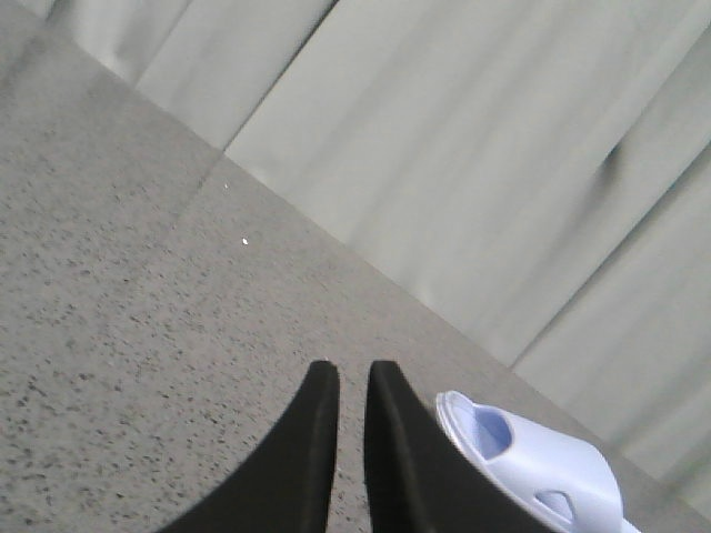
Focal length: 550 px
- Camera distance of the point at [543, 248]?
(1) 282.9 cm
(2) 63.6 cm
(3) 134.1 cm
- (2)
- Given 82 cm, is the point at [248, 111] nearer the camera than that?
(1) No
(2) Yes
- (2)
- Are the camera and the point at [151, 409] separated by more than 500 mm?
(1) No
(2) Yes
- (1)
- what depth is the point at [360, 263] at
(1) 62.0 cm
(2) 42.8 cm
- (1)
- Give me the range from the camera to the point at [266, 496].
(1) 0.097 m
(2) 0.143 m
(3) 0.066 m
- (3)
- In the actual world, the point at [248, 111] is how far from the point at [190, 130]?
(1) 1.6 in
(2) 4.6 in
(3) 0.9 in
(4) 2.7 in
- (4)
